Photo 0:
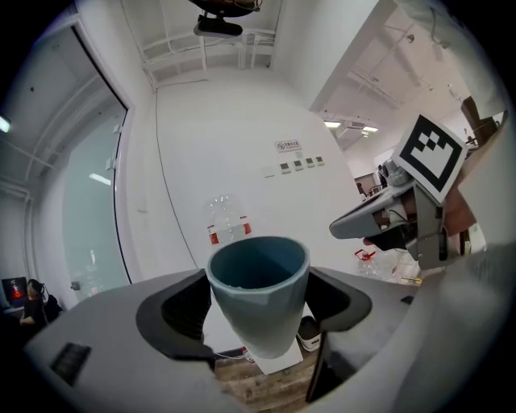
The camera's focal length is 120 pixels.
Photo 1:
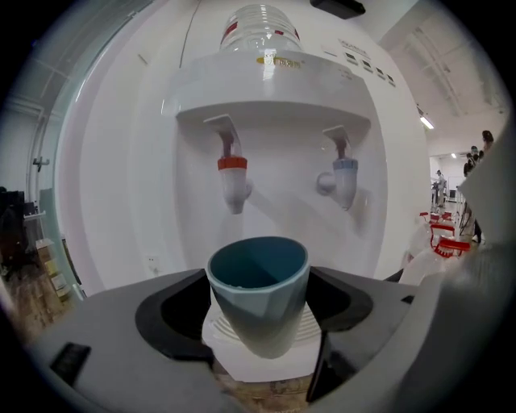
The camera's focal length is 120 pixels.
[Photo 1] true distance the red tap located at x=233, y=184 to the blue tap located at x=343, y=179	0.107 m.
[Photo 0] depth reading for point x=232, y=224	0.653 m.
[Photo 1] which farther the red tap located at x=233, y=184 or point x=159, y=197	Point x=159, y=197.
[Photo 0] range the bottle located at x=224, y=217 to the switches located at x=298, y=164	0.826 m.
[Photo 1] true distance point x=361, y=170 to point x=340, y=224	0.086 m.
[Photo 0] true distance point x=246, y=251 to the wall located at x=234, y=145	1.072 m.
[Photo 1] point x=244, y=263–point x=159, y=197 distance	0.146 m.
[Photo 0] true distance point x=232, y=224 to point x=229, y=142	0.754 m.
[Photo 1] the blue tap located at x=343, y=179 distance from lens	0.105 m.
